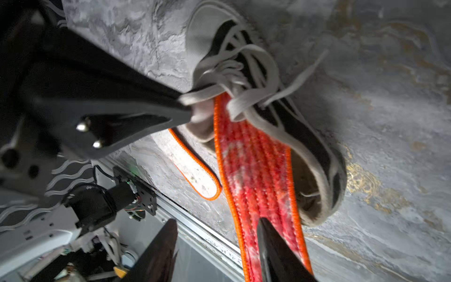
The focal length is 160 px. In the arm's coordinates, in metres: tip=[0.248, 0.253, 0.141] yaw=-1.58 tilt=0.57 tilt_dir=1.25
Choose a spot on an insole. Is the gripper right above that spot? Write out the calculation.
Insole: at (255, 158)
Spot straight below the gripper: (248, 187)
Offset right in the image ≈ 0.001 m
Offset up in the image ≈ 0.020 m
Image right, in the arm's axes = (cos(yaw), sin(yaw)) = (cos(-1.58), sin(-1.58)) = (-0.009, -1.000)
Image up, in the arm's axes = (-sin(yaw), cos(yaw)) = (1.000, -0.009)
Move = offset right × image right + offset up × image up = 0.001 × (-0.009, -1.000) + 0.020 × (1.000, -0.009) = (0.020, -0.001) m
New position = tip + move = (0.248, 0.253) + (0.020, -0.001) = (0.268, 0.252) m
Distance to move = √(0.020² + (-0.001)²) = 0.02002 m
Lined up (within 0.02 m)? 0.02002 ≥ 0.02, so no
